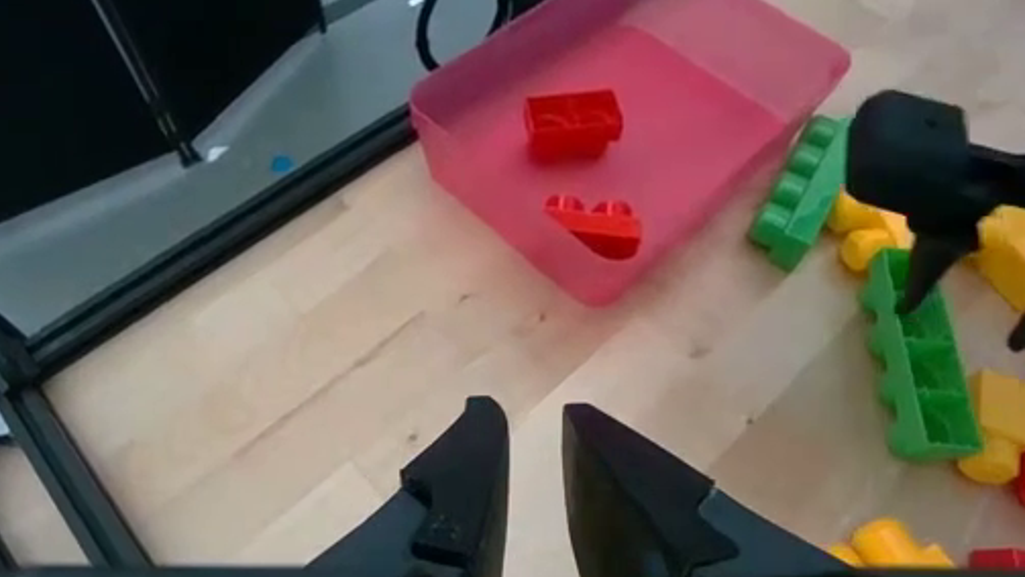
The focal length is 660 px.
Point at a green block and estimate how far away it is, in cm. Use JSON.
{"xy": [934, 433], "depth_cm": 36.2}
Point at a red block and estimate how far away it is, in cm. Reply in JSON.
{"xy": [571, 119], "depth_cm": 46.0}
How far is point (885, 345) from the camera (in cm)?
39.1
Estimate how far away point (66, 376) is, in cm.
39.8
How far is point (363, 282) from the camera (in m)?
0.43
